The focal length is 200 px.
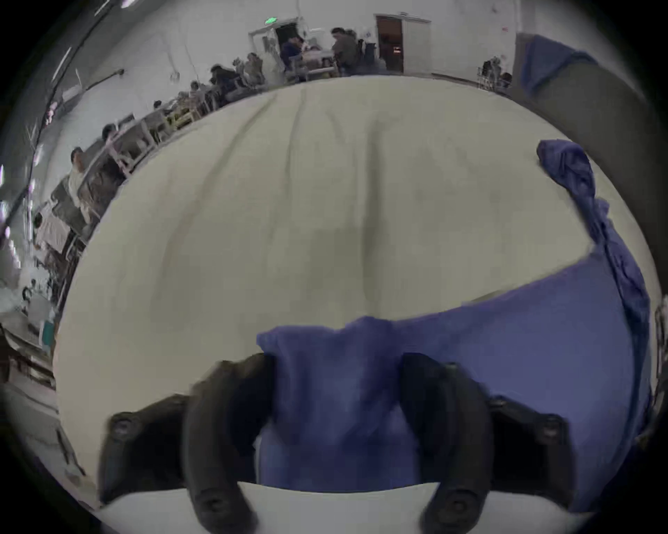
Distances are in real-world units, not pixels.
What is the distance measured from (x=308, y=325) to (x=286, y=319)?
14 millimetres

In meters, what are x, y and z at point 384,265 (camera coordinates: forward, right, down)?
(0.122, 0.031, -0.002)

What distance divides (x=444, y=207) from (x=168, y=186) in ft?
1.395

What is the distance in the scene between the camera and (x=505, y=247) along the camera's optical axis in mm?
114

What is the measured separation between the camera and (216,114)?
59.1 cm

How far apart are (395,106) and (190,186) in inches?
14.66

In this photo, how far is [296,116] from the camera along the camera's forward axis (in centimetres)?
29.2

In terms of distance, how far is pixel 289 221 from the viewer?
153 mm

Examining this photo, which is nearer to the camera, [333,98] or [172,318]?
[172,318]

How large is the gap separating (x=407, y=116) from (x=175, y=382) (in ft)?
1.394

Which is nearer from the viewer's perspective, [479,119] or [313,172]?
[313,172]

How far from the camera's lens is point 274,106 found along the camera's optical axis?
381 millimetres

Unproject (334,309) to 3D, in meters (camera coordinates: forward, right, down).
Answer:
(0.113, 0.000, 0.024)

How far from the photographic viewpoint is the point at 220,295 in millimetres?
129

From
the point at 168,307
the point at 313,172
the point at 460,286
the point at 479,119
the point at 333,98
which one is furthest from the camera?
the point at 333,98

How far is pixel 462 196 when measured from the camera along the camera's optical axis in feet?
0.469

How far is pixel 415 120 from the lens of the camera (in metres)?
0.233

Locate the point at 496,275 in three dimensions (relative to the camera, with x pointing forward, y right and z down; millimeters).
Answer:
(106, 110, 6)

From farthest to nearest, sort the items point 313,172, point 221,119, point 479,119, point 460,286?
point 221,119, point 479,119, point 313,172, point 460,286

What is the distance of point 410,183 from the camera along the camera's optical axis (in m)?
0.157

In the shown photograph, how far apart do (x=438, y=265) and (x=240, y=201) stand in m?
0.186

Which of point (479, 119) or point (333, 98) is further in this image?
point (333, 98)

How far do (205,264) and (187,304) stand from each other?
3.8 centimetres
